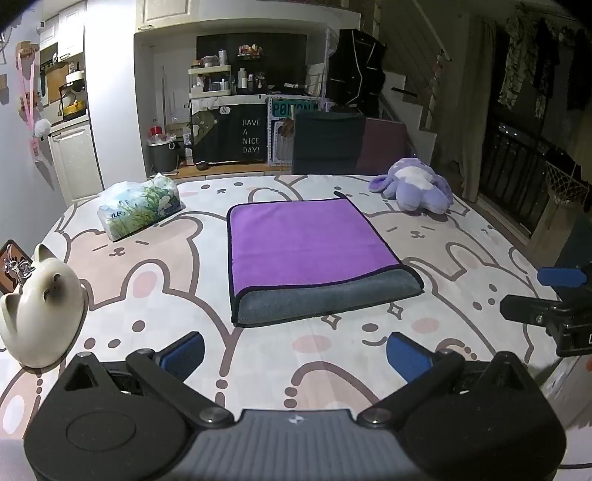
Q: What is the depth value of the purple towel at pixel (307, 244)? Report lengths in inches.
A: Around 19.6 inches.
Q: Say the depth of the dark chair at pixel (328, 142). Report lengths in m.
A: Around 1.283 metres.
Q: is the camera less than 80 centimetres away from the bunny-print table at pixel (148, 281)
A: Yep.
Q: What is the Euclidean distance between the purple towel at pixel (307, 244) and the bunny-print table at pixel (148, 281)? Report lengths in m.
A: Around 0.284 metres.
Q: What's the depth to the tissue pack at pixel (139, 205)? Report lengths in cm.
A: Around 48.3 centimetres.
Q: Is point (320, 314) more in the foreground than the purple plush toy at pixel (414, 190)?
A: Yep.
